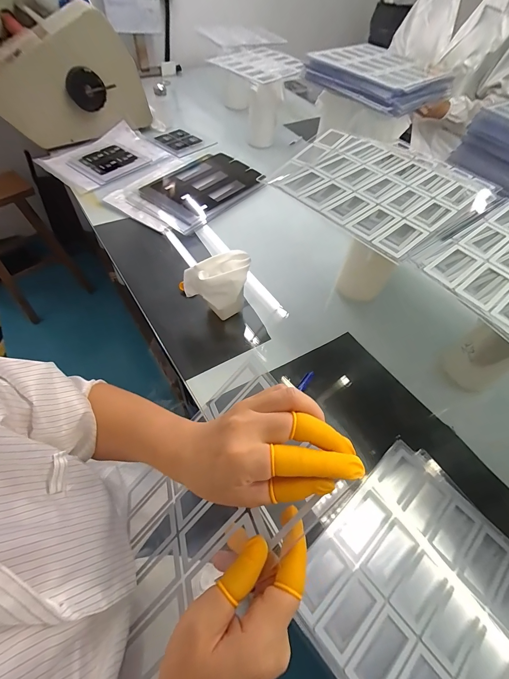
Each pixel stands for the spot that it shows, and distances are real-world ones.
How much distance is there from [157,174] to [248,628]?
1.051 meters

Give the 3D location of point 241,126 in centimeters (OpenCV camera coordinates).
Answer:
(-5.1, -81.6, 114.2)

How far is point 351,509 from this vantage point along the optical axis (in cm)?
40.2

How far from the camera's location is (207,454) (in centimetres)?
21.8

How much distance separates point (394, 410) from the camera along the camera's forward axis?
28.68 inches

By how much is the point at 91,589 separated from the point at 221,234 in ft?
2.884

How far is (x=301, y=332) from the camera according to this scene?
887 mm

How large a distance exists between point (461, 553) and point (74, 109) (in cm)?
147.0

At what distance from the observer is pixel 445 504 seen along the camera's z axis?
415mm

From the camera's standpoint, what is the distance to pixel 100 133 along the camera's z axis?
3.410ft

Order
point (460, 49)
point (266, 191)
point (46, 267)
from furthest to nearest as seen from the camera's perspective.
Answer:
point (46, 267)
point (460, 49)
point (266, 191)

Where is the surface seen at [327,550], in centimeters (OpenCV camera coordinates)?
(9.2, 26.5, 37.5)

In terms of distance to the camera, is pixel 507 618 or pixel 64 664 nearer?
pixel 64 664

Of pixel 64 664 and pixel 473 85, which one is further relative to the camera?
pixel 473 85

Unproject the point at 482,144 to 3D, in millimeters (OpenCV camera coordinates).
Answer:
(500, -427, 654)

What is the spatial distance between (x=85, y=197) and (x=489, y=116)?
3.245 ft

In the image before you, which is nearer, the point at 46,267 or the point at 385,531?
the point at 385,531

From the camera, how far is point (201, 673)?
17.4cm

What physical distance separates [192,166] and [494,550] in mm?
1092

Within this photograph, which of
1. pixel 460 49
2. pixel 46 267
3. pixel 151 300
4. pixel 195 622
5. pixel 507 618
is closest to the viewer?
pixel 195 622

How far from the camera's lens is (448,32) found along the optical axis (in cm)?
105.9

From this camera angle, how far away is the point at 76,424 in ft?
0.980

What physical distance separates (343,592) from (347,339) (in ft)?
1.904
